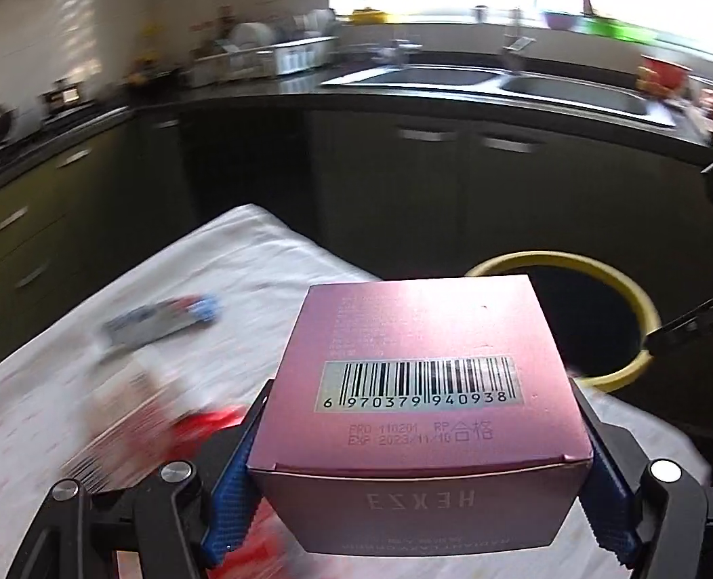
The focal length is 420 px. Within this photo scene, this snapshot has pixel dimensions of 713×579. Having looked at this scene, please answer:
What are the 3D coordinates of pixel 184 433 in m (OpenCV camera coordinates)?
(-0.090, 0.073, 0.193)

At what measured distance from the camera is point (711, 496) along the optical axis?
0.05 meters

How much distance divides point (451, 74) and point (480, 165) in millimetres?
440

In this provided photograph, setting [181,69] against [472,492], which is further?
[181,69]

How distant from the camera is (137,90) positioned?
1466mm

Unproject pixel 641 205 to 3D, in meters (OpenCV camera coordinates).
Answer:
(0.526, -0.158, 0.634)

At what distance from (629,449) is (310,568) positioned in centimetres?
19.9

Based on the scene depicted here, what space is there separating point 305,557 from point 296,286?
0.881 ft

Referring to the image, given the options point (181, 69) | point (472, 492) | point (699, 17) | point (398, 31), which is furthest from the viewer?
point (181, 69)

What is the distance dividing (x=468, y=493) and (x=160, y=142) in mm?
1588

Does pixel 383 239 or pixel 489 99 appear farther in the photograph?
pixel 383 239

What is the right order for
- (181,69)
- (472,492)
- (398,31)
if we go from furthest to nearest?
(181,69) > (398,31) > (472,492)

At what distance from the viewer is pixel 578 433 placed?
79 mm

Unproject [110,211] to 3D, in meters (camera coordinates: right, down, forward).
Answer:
(-0.956, -0.289, 1.382)

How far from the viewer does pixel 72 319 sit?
37.4 centimetres

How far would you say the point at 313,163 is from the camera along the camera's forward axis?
1.03m

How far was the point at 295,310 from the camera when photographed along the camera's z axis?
392mm

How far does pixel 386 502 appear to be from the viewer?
88 millimetres

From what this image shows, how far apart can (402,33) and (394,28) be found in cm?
7.1

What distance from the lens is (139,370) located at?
0.926 feet

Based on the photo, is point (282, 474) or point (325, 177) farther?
point (325, 177)

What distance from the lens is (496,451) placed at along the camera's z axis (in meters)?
0.08

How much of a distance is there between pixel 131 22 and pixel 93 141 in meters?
0.88
